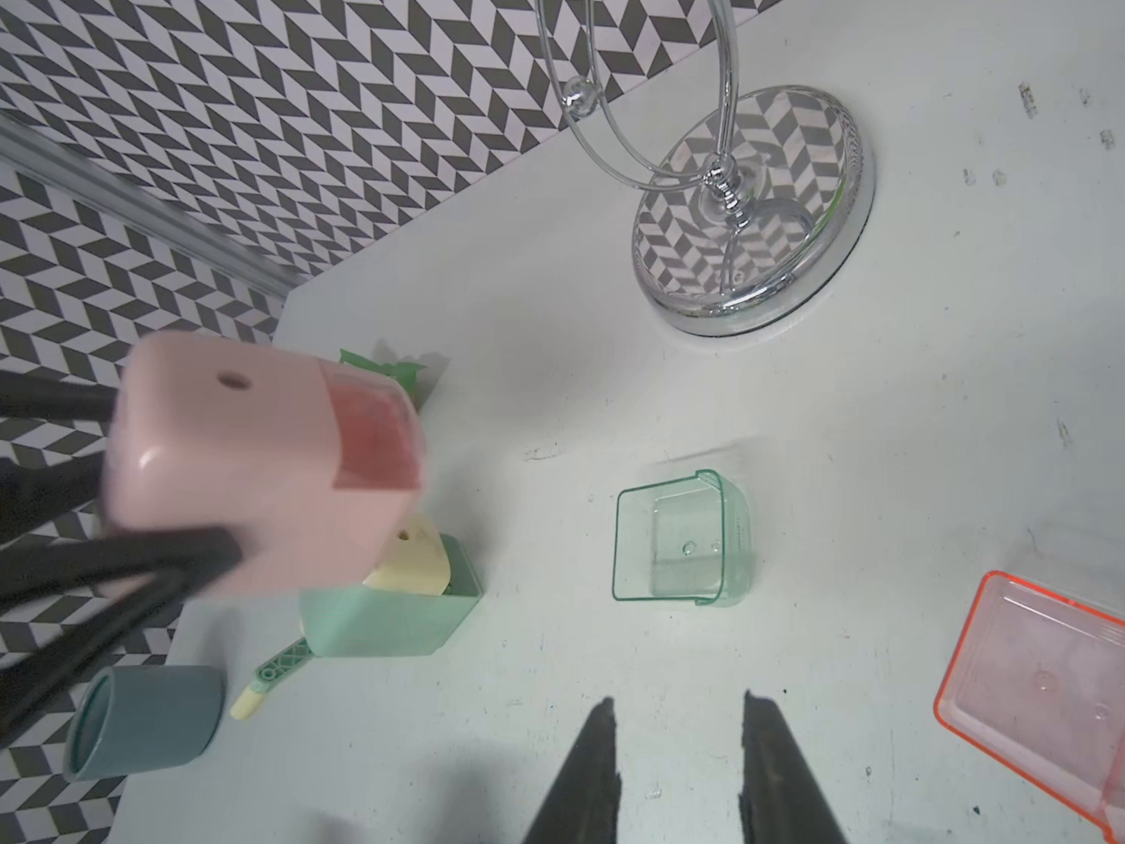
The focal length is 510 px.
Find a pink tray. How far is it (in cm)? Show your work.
Pixel: (1098, 705)
Opposite edges: (1053, 796), (1121, 619)
Size in pixels = sqrt((1121 - 1053)^2 + (796 - 619)^2) = 190 px
Real size ≈ 5.7 cm
Depth = focal length * real size / size in pixels = 510 * 5.7 / 190 = 15.3 cm
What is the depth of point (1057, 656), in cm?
17.1
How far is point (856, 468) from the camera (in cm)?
22.5
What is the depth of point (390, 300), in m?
0.512
